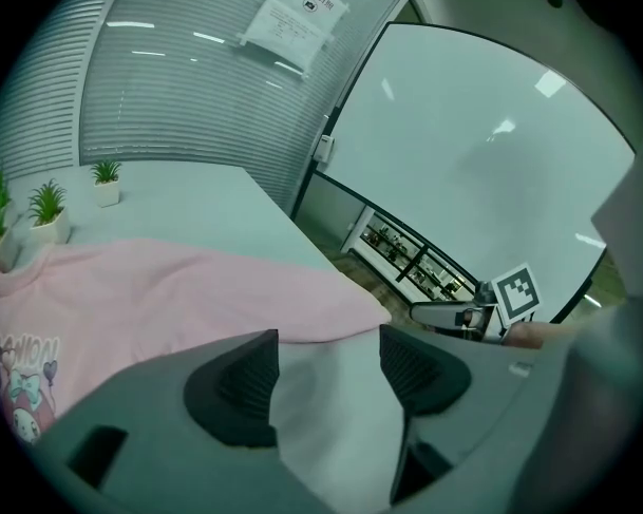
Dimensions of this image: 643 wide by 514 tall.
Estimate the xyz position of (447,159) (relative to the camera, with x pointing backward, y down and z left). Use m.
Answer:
(-0.382, -0.314, -0.405)

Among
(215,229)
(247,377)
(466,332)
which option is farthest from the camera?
(215,229)

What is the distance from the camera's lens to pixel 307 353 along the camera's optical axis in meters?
0.154

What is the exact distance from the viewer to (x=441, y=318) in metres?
0.180

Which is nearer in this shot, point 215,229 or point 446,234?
point 215,229

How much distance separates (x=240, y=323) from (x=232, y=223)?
0.198 metres

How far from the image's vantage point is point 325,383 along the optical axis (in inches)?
5.28

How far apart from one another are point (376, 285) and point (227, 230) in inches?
65.79

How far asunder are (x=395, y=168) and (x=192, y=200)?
0.617 meters

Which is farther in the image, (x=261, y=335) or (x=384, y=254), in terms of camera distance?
(x=384, y=254)

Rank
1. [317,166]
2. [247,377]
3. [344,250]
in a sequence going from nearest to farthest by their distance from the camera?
[247,377]
[317,166]
[344,250]

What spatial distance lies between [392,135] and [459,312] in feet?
1.996

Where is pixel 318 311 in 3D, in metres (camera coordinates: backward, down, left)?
(-0.200, 0.071, 0.004)

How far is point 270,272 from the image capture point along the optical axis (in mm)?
220

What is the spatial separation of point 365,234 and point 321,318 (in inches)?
80.22

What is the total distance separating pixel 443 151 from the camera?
38.0 centimetres

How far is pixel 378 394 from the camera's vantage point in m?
0.139

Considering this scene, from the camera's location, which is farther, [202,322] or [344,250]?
[344,250]

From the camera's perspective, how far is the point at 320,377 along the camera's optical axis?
0.138 m

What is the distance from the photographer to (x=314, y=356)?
15.4 centimetres

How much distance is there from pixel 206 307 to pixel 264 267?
0.096 metres

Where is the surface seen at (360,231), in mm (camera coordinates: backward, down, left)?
(-1881, -307, -473)

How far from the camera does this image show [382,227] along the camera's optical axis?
1.977m
